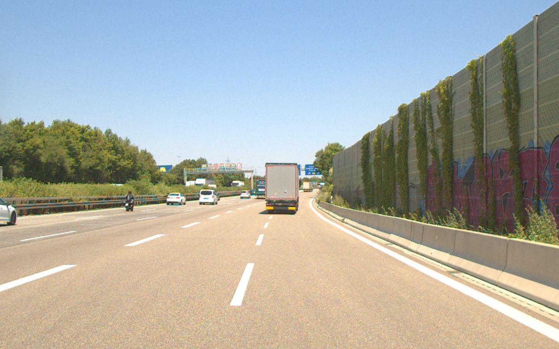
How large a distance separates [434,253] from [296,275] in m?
5.20

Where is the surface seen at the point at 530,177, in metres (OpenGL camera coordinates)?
(6.08, -0.07, -15.93)

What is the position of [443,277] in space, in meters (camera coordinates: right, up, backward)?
(3.20, -1.92, -12.82)

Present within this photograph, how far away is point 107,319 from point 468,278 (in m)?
7.22

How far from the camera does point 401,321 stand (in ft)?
27.3

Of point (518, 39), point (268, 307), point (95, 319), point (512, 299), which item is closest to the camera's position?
point (95, 319)

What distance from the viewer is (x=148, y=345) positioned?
6982 mm

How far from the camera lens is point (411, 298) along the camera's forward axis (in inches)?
402

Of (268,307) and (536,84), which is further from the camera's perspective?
(536,84)

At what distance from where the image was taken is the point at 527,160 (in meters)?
16.1

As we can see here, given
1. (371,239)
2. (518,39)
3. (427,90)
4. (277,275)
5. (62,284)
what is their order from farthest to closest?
(427,90) > (371,239) > (518,39) > (277,275) > (62,284)

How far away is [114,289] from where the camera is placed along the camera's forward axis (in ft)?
36.9

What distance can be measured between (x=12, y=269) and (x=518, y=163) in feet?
39.5

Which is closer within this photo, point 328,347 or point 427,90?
point 328,347

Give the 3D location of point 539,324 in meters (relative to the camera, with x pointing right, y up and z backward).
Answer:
(3.26, -1.79, -8.18)

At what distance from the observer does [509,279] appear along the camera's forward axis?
11.4 metres

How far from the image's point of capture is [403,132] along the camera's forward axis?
1230 inches

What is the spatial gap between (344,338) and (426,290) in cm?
423

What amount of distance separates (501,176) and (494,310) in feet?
31.9

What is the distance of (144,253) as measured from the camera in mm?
17962

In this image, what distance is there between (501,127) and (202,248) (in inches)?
365

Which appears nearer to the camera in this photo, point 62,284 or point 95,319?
point 95,319

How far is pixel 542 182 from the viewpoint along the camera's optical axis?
49.9 feet
